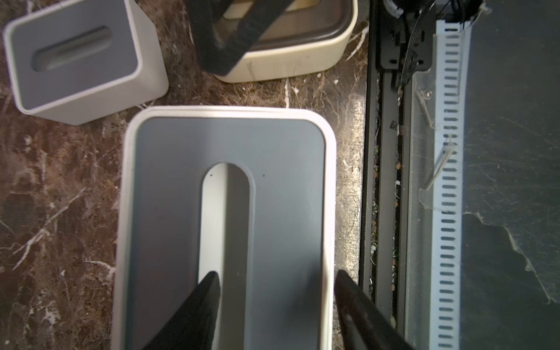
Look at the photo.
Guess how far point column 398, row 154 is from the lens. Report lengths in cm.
28.1 cm
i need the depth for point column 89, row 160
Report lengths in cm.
31.0 cm
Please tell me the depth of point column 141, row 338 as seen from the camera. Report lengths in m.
0.111 m
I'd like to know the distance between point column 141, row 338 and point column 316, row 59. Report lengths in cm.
29.2 cm
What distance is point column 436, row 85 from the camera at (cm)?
27.4 cm
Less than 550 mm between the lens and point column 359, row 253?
yes
